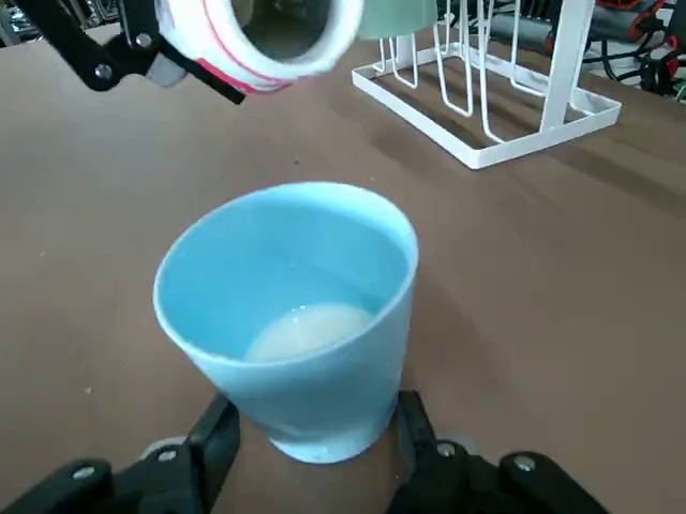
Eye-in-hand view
Relative to the gripper's fingertips, the light-blue cylindrical cup is positioned 1 centimeter to the left, 3 centimeters up and 3 centimeters forward.
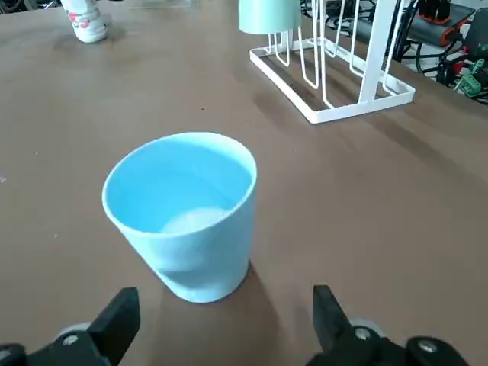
Relative to the gripper's fingertips, the cup near <184, 218> is positioned 3 centimeters to the left, 3 centimeters up and 5 centimeters forward.
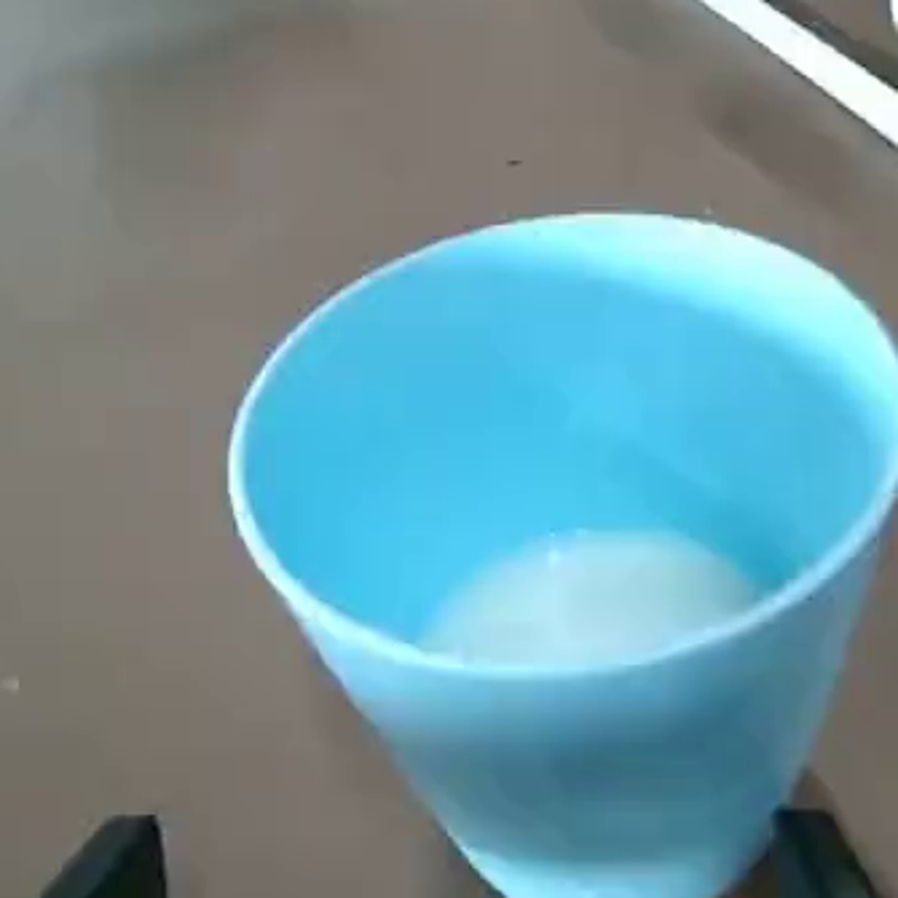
Relative to the gripper's fingertips, the blue ceramic cup is positioned 2 centimeters to the right, 3 centimeters up and 2 centimeters forward.
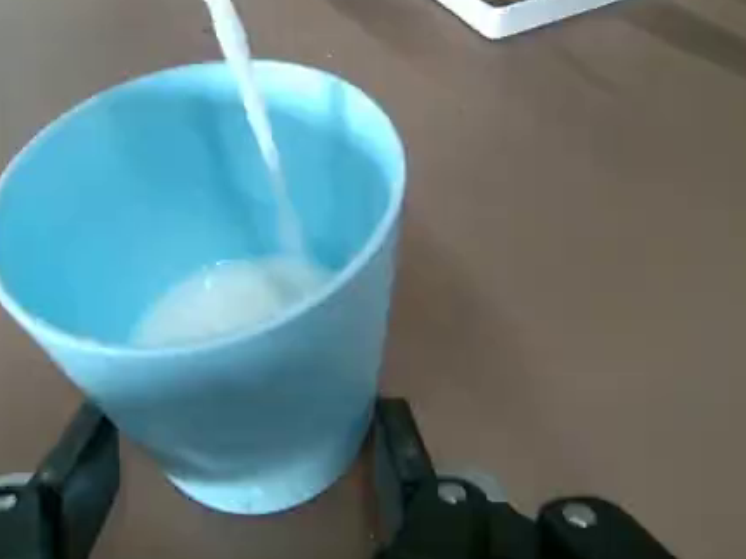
Relative to the gripper's fingertips, the blue ceramic cup near <199, 303> is positioned 1 centimeter to the left, 2 centimeters up and 2 centimeters forward.
